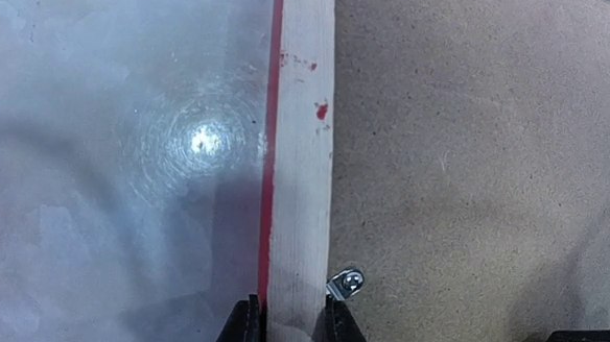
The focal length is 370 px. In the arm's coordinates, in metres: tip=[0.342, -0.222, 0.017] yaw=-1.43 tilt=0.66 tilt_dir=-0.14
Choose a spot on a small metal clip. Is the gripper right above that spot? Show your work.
Small metal clip: at (348, 282)
Going straight down, the gripper lands at: (289, 316)
Error right in the image ≈ 0.017 m
Error up in the image ≈ 0.009 m
Image right, in the arm's axes = (cos(yaw), sin(yaw)) = (cos(-1.43), sin(-1.43)) = (0.140, -0.990)
Image up, in the arm's axes = (-sin(yaw), cos(yaw)) = (0.990, 0.140)
Move = error right × image right + error up × image up = 0.017 × (0.140, -0.990) + 0.009 × (0.990, 0.140) = (0.011, -0.016) m
Target = tip + move = (0.342, -0.222) + (0.011, -0.016) = (0.353, -0.238) m
Length of the move = √(0.011² + (-0.016)²) = 0.019 m
Lined up (within 0.02 m)? 0.019 < 0.02, so yes
